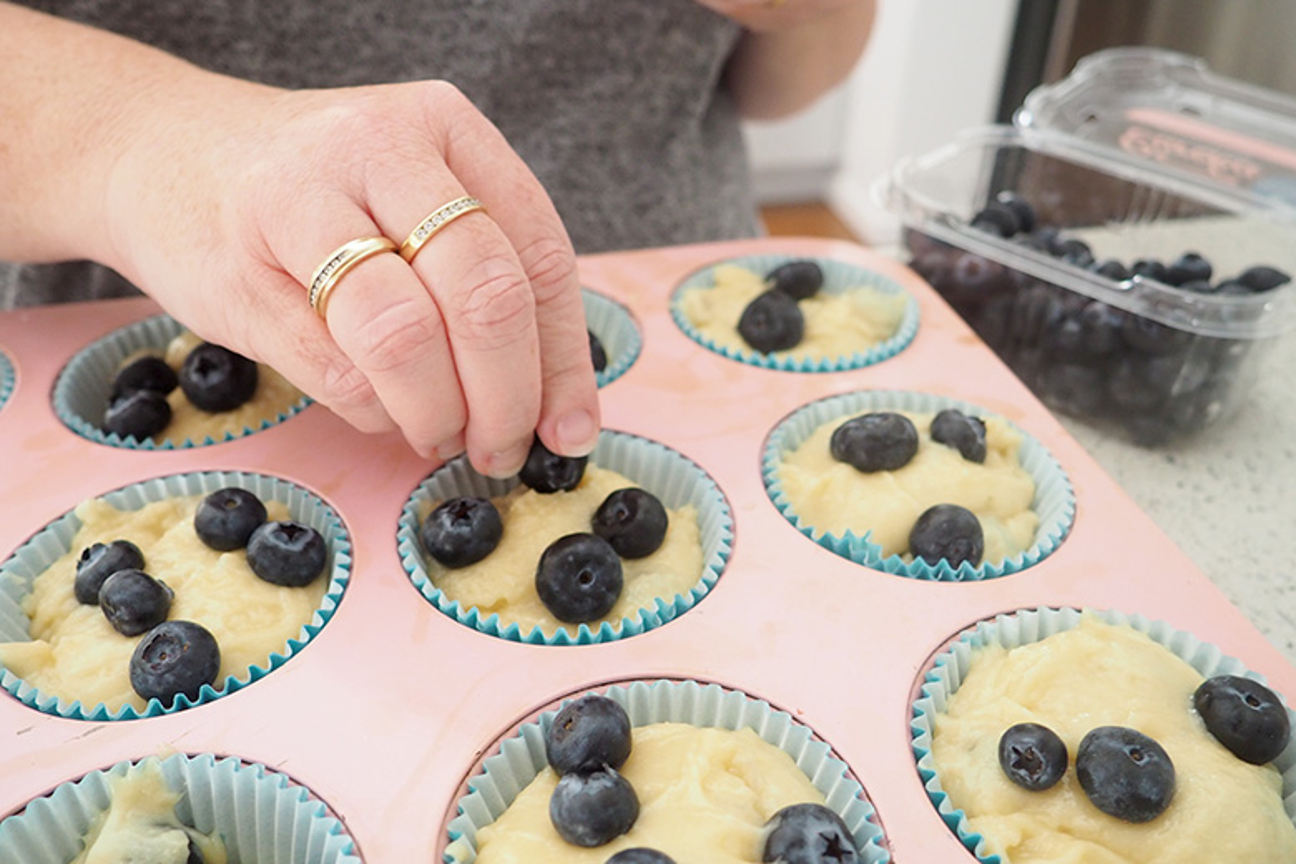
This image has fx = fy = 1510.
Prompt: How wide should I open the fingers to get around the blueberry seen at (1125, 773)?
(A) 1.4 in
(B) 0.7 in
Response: (B) 0.7 in

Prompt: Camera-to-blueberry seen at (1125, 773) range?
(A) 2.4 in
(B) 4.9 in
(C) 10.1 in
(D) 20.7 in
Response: (C) 10.1 in

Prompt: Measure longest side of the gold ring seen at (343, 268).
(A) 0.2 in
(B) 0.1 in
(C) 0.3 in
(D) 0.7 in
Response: (D) 0.7 in

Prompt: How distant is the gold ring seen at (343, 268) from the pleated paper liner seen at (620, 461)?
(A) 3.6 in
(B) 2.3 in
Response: (A) 3.6 in

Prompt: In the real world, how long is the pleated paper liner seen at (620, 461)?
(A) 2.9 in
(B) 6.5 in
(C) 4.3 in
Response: (A) 2.9 in

